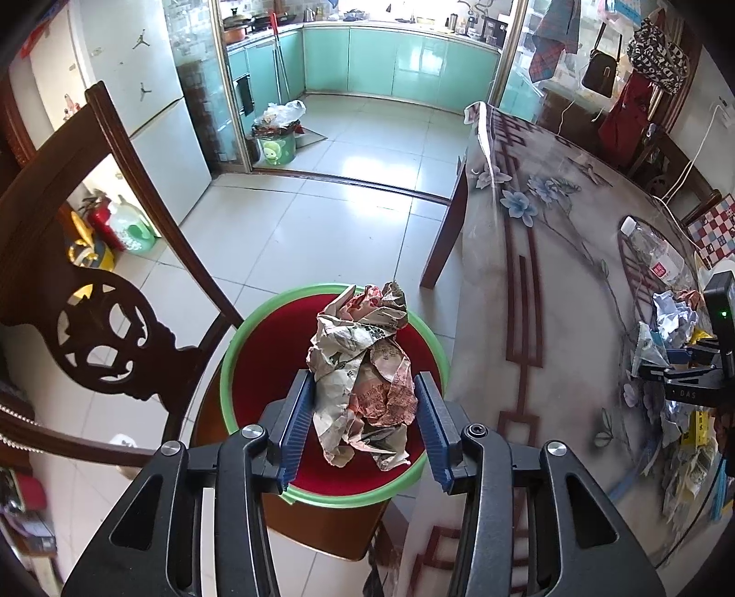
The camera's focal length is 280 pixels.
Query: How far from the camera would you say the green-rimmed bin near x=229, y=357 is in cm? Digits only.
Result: 27.2
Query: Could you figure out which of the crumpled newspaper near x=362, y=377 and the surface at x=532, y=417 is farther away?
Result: surface at x=532, y=417
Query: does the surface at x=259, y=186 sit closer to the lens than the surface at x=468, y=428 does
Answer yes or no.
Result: no
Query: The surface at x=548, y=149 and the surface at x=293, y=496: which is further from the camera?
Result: surface at x=548, y=149
